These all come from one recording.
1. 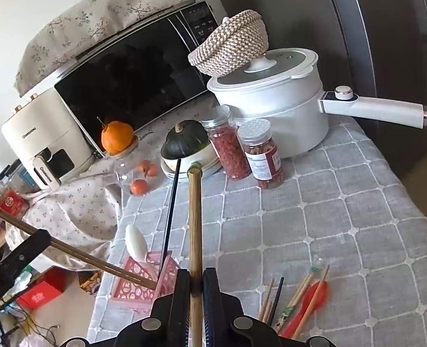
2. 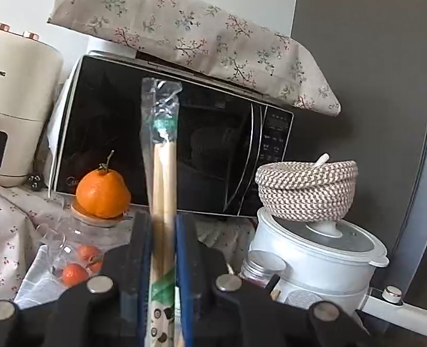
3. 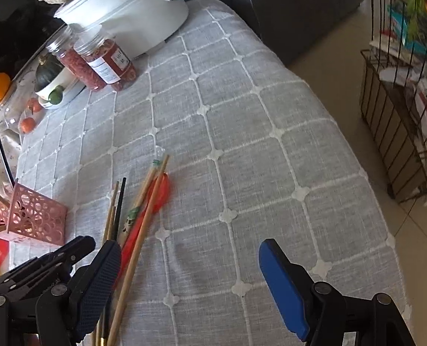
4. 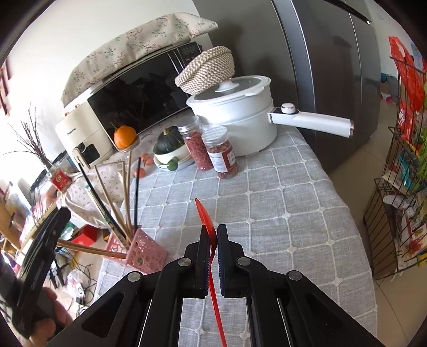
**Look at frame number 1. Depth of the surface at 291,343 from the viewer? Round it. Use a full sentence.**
From where the picture was taken, the surface at 291,343 is about 6 centimetres away.

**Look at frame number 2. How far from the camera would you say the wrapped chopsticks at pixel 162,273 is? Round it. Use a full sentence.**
The wrapped chopsticks at pixel 162,273 are at a depth of 11 centimetres.

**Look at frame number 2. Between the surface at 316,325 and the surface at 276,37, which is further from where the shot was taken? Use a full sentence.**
Between the surface at 276,37 and the surface at 316,325, the greater distance from the camera belongs to the surface at 276,37.

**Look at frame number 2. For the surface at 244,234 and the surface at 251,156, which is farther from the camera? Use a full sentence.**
Ranking the surface at 244,234 and the surface at 251,156 by depth, the farther comes out as the surface at 244,234.

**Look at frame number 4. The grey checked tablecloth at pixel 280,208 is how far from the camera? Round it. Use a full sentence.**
The camera sees the grey checked tablecloth at pixel 280,208 at a depth of 30 centimetres.

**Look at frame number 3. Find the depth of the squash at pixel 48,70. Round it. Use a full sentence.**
Along the camera's viewing axis, the squash at pixel 48,70 is 36 centimetres out.

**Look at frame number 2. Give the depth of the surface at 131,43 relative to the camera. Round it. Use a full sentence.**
The distance from the camera to the surface at 131,43 is 45 centimetres.

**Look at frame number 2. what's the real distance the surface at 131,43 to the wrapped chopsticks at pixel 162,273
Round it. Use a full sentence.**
The real-world distance between the surface at 131,43 and the wrapped chopsticks at pixel 162,273 is approximately 42 centimetres.

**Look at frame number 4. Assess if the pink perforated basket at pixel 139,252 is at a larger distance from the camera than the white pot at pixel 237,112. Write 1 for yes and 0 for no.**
0

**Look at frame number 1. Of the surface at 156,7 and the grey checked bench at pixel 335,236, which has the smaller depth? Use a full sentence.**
Looking at the surface at 156,7 and the grey checked bench at pixel 335,236, what sits nearer the lens is the grey checked bench at pixel 335,236.

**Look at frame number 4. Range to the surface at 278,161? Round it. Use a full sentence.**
The depth at the surface at 278,161 is 38 centimetres.

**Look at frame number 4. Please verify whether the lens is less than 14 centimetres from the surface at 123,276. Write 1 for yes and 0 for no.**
0

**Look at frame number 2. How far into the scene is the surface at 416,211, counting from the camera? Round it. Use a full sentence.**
From where the picture was taken, the surface at 416,211 is about 55 centimetres away.

